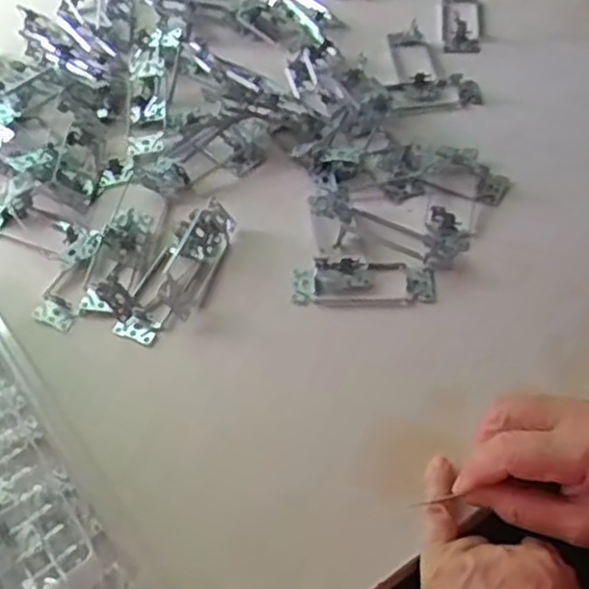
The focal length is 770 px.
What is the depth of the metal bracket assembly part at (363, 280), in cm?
58.0
